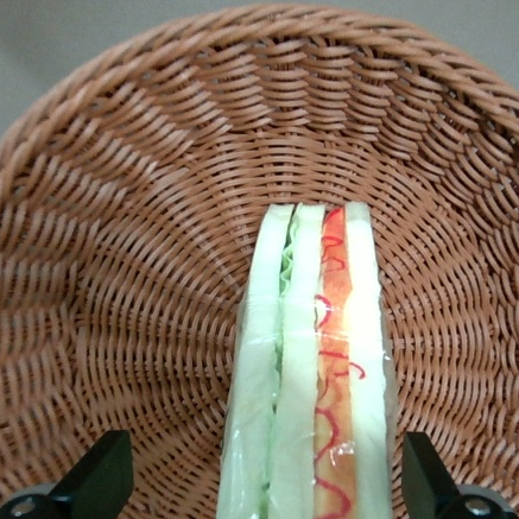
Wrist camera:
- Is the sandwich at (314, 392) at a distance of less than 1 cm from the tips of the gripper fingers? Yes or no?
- No
